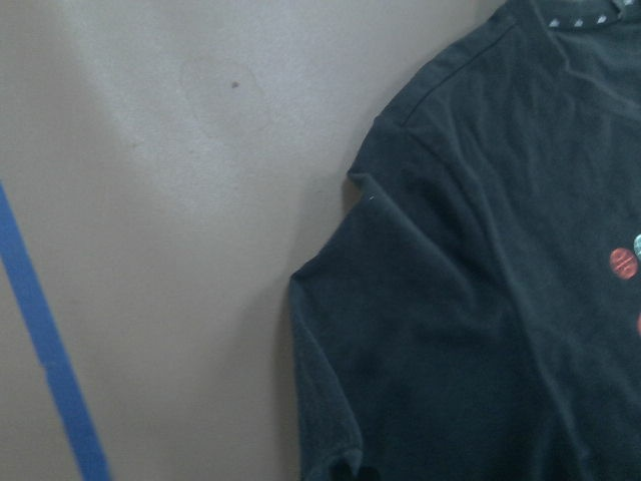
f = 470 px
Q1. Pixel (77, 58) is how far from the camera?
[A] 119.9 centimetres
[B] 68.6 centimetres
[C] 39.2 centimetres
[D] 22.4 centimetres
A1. [D] 22.4 centimetres

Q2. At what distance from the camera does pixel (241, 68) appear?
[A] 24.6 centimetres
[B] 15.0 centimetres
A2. [A] 24.6 centimetres

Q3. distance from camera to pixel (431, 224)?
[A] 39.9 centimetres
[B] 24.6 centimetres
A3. [B] 24.6 centimetres

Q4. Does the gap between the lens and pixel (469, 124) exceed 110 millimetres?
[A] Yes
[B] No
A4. [A] Yes

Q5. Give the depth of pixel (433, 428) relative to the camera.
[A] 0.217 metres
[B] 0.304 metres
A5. [A] 0.217 metres

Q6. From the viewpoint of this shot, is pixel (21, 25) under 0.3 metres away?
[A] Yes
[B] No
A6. [A] Yes

